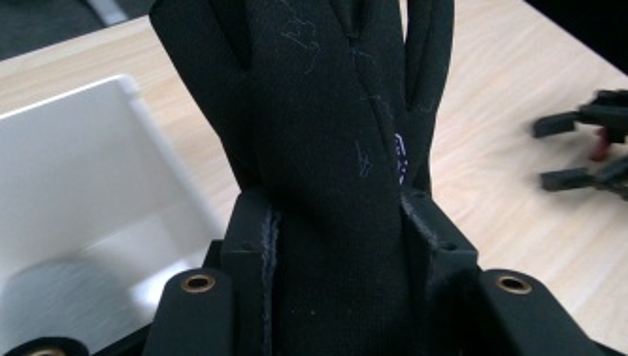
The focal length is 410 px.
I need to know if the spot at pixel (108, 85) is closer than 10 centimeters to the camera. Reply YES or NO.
NO

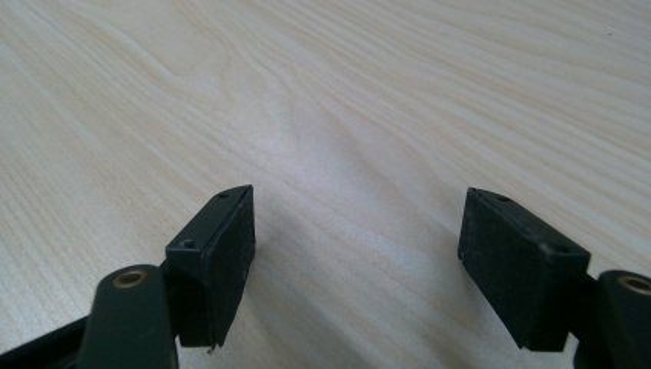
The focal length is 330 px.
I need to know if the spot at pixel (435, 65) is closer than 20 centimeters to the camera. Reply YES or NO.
YES

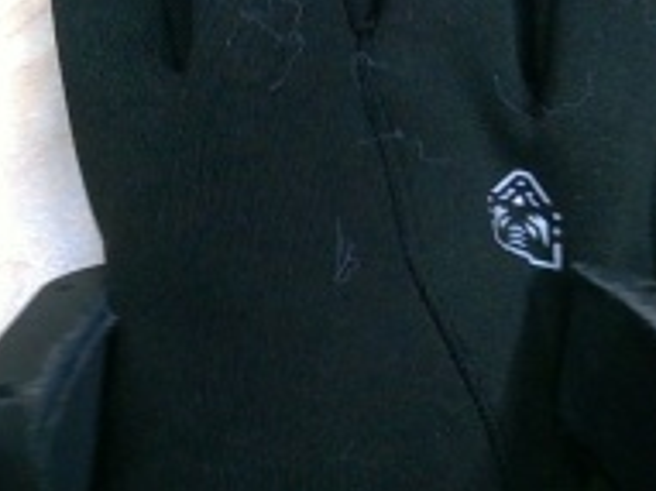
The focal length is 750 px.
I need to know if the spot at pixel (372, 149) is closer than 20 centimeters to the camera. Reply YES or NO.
YES

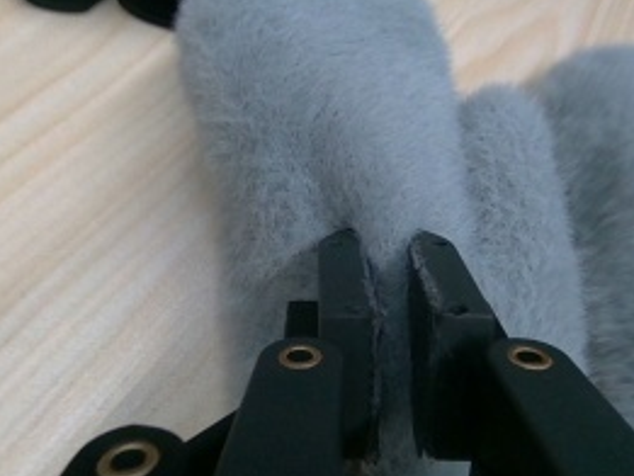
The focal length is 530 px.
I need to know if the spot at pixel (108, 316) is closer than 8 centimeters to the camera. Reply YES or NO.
NO

